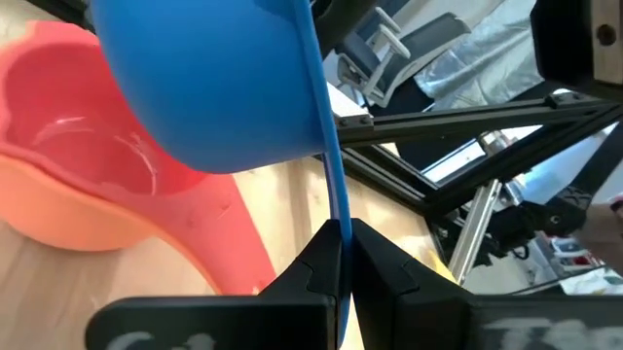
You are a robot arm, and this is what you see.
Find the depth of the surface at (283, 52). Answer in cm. Approximately 7.7 cm.
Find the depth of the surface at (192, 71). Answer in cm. Approximately 7.9 cm.
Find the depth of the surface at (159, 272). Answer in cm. Approximately 14.6 cm.
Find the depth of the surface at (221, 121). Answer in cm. Approximately 8.6 cm.
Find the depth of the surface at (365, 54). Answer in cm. Approximately 205.8 cm.
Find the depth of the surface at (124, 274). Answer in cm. Approximately 13.4 cm.
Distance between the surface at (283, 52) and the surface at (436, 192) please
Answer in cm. Approximately 39.9 cm.
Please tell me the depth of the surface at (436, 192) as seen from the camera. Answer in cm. Approximately 43.2 cm.
